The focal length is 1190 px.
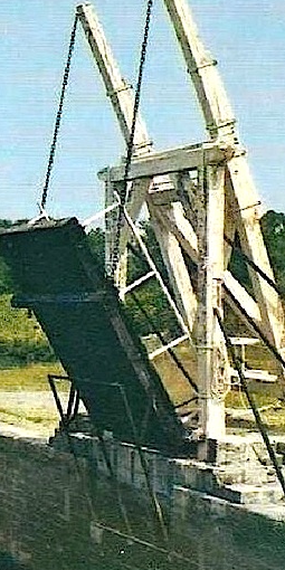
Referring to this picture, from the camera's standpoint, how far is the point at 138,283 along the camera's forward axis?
1522 cm

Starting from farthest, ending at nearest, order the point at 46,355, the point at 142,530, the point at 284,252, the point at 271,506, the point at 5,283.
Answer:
the point at 5,283 > the point at 284,252 > the point at 46,355 > the point at 142,530 > the point at 271,506

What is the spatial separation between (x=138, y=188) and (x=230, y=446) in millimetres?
3749

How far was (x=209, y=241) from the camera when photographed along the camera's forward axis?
46.5 feet

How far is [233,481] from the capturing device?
13.5 metres

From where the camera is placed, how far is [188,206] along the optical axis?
15.2 meters

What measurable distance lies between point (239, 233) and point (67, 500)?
5094mm

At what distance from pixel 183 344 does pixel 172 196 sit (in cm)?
353

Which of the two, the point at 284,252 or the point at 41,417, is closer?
the point at 41,417

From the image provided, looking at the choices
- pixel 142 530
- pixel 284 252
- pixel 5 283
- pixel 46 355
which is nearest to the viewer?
pixel 142 530

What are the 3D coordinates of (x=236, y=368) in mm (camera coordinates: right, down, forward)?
(1090, 967, 13841)

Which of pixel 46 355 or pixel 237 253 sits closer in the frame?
pixel 237 253

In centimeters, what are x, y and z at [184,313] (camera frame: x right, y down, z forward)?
(56, 37, 1565)

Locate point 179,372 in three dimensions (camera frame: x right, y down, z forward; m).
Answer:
(0.57, 1.36, 18.54)

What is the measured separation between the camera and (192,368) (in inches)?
713

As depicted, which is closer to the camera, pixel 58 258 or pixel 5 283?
pixel 58 258

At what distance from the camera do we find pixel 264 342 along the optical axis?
46.5 feet

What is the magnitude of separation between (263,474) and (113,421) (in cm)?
265

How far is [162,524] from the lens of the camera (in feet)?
47.5

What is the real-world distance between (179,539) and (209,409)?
1570 mm

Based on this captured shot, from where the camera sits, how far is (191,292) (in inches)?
619

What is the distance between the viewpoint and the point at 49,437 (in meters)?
18.2

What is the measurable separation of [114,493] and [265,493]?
307 cm
